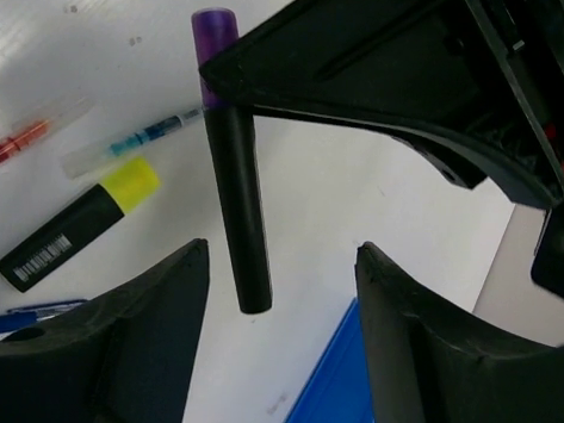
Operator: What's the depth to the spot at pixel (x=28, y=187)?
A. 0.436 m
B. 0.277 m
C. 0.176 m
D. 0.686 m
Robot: B.
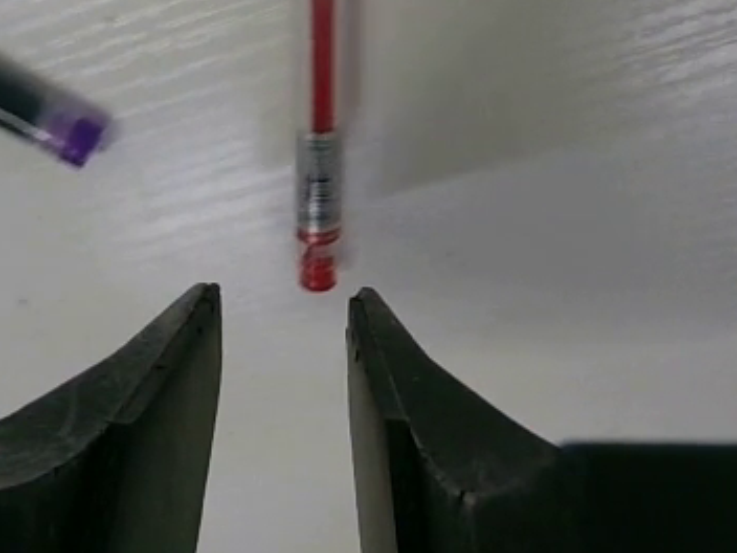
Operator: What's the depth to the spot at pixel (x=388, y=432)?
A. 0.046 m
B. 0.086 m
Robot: B.
